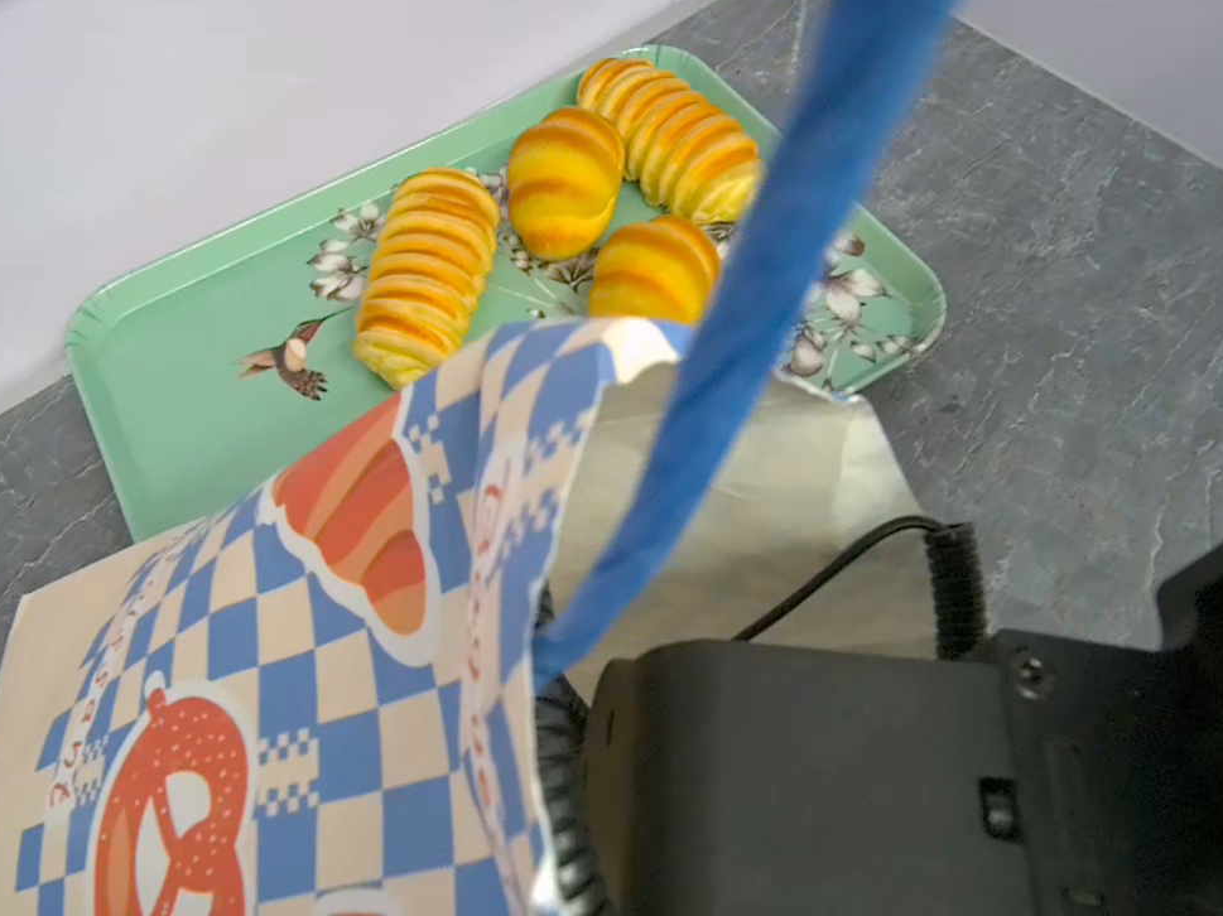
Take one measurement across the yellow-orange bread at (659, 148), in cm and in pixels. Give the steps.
Real span ≈ 6.2 cm
Edges: (636, 179), (701, 96)
Apparent span = √((701 - 636)² + (179 - 96)²) = 105 px
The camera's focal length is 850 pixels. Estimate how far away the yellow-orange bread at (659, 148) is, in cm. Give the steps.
Distance = focal length × real span / apparent span = 850 × 6.2 / 105 = 50.2 cm
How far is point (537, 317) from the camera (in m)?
0.51
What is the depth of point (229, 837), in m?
0.16
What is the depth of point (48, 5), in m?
0.43
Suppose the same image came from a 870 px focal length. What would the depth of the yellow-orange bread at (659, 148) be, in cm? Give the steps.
Distance = focal length × real span / apparent span = 870 × 6.2 / 105 = 51.4 cm
